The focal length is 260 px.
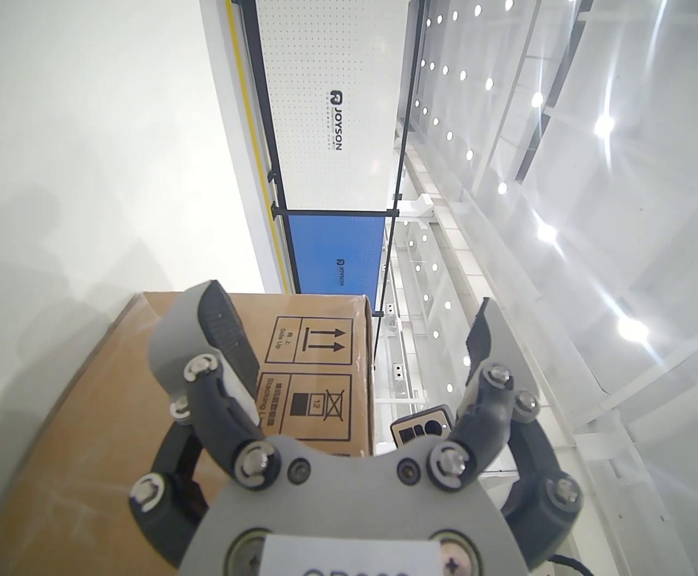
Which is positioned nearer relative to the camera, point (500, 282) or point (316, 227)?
point (316, 227)

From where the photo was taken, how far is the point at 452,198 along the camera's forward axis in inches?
468.81

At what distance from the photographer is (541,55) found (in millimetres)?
7448

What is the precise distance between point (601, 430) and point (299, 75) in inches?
362.53

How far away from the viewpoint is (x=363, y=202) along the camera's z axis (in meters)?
2.328

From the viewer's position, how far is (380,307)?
3.351 m

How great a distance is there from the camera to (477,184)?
1064.7 centimetres

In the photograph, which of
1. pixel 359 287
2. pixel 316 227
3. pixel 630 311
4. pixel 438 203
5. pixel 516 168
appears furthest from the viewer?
pixel 438 203

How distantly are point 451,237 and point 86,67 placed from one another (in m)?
11.283

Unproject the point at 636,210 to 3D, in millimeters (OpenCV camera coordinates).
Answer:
(6377, -1767, 5391)

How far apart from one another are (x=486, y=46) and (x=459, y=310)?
1080.3cm

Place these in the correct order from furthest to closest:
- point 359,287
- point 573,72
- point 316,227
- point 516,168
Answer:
point 516,168 > point 573,72 > point 359,287 > point 316,227

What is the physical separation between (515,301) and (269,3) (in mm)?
9723

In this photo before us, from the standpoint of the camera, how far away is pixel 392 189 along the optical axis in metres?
2.277

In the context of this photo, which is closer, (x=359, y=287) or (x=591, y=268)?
(x=359, y=287)

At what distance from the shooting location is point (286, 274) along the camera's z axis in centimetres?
284.7

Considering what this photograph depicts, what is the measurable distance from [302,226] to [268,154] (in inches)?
26.40

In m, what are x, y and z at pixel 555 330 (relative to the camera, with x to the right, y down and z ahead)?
(5.772, 1.221, 7.311)

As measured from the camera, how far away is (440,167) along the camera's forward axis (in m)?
12.893

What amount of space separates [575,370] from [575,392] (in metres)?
0.580

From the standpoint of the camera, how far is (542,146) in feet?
26.336

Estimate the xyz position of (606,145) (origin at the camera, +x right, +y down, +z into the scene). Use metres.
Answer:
(6.261, -3.561, 5.970)

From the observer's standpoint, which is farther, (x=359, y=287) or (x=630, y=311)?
(x=630, y=311)
